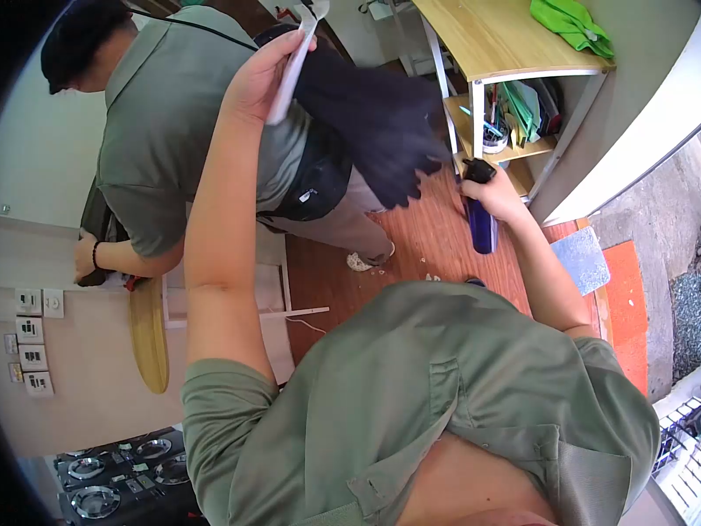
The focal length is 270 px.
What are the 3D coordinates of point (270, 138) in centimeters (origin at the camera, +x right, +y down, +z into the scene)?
(-16.4, -24.5, 47.9)

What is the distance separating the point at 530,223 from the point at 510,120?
1.360ft

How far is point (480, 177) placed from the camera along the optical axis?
0.995 feet

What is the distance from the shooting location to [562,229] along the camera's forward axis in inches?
37.89

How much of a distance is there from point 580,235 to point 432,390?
0.996 m

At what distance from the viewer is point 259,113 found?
239 millimetres

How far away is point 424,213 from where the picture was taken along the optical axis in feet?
4.184

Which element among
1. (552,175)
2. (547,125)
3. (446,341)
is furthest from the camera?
(552,175)

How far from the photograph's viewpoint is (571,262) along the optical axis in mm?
752

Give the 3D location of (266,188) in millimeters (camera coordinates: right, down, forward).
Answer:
(-177, -152, 524)

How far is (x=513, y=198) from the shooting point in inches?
11.60

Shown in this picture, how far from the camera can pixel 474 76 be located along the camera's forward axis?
11.29 inches

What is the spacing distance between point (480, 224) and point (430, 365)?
10.56 inches

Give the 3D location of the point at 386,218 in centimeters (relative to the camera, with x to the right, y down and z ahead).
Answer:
(17.6, -22.4, 133.7)

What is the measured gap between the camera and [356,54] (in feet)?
4.397

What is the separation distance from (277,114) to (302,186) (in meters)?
0.355

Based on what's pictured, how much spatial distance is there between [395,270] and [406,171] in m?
0.891

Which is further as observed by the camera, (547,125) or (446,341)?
(547,125)

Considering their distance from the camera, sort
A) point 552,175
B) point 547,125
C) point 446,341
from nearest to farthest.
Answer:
point 446,341 < point 547,125 < point 552,175

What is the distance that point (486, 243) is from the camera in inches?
16.85

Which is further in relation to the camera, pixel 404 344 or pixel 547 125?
pixel 547 125

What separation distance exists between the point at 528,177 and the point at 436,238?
0.526 m

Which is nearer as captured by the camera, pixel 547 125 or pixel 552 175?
pixel 547 125
